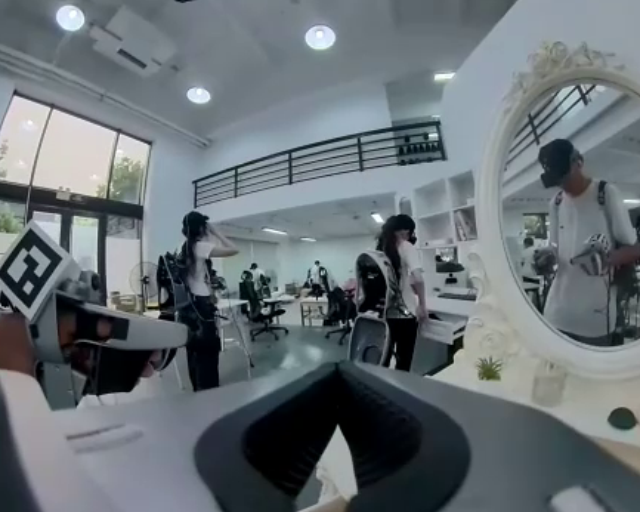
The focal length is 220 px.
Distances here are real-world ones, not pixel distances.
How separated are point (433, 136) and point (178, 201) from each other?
6131 mm

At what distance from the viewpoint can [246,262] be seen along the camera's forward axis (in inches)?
241.80

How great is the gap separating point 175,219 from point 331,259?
4.156m

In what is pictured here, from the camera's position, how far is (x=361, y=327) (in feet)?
4.977

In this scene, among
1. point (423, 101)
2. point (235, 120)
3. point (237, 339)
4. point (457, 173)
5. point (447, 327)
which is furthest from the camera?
point (235, 120)

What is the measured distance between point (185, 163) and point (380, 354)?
6434 millimetres

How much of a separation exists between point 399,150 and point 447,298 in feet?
10.277

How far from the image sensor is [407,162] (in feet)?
12.544

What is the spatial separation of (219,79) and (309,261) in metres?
4.822

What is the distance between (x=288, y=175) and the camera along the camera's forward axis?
4.603m

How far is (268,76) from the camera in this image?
3.861 m

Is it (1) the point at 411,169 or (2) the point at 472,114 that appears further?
(1) the point at 411,169

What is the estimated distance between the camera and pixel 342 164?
4204 millimetres

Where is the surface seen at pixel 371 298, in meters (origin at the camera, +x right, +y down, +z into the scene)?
(0.365, 0.301, 1.535)

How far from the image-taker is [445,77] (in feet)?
11.646

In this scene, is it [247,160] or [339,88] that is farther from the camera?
[247,160]

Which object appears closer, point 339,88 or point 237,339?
point 237,339

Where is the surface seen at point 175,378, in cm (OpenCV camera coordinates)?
(-163.3, 136.4, 210.2)

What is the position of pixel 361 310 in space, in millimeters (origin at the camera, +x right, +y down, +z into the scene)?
(293, 388, 1547)

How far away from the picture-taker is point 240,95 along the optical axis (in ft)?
14.033

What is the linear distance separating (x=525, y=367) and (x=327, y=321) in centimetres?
411.0

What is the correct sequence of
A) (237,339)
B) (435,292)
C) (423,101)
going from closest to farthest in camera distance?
1. (435,292)
2. (237,339)
3. (423,101)

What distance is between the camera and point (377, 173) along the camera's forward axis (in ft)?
12.765
